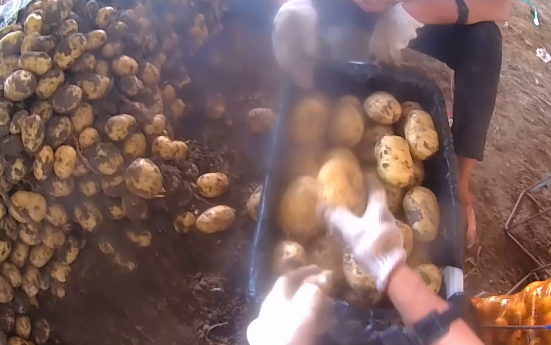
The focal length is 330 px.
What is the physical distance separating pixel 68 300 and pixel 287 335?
0.729 metres

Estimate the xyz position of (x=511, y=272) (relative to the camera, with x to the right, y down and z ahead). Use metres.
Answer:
(0.701, 0.283, 0.750)

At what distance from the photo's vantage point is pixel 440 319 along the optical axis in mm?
328

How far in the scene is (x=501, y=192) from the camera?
0.765m

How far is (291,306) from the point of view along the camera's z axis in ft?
1.057

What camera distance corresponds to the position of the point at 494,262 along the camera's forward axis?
29.45 inches

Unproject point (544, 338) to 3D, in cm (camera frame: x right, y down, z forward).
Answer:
(52.7, 31.3, 41.2)

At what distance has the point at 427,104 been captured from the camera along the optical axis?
2.302ft

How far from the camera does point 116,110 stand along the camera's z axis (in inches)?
31.38

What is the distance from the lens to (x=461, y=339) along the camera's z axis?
306 millimetres

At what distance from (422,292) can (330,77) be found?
1.604 ft

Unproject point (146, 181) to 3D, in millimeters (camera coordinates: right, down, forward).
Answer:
(-303, 16, 724)

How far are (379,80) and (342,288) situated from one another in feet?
1.465

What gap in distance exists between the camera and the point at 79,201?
2.431 feet

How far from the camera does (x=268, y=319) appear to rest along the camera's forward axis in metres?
0.321

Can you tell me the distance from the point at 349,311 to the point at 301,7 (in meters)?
0.510
